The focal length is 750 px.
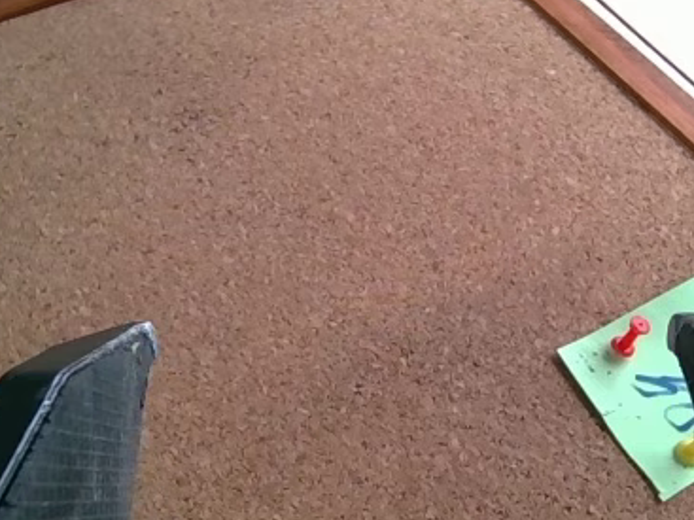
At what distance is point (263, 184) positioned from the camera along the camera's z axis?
0.882ft

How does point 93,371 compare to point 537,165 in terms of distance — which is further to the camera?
point 537,165

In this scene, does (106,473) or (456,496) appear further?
(456,496)

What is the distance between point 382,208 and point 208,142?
0.072 m

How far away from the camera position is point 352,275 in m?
0.245

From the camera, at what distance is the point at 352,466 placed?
0.679ft

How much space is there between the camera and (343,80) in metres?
0.301

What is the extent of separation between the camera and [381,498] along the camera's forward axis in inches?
7.93

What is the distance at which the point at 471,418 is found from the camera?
0.704ft

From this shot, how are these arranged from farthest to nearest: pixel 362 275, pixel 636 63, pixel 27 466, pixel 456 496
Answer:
pixel 636 63
pixel 362 275
pixel 456 496
pixel 27 466

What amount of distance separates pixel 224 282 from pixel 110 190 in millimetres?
60

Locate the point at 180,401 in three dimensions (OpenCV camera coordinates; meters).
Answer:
(-0.049, 0.042, 0.220)

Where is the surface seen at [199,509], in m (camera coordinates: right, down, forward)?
(-0.040, 0.068, 0.200)

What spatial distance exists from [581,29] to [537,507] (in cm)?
20.6

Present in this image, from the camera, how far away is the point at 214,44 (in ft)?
1.033

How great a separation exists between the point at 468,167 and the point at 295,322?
0.089 metres

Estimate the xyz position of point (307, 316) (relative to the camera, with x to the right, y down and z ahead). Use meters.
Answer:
(-0.013, 0.018, 0.236)

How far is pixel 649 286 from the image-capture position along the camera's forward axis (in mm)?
240

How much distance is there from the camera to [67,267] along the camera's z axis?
0.249m

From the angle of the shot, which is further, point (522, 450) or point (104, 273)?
point (104, 273)

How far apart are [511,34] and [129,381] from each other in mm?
265

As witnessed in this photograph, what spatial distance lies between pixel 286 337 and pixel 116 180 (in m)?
0.092

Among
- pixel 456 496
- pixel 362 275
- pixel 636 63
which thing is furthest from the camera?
pixel 636 63
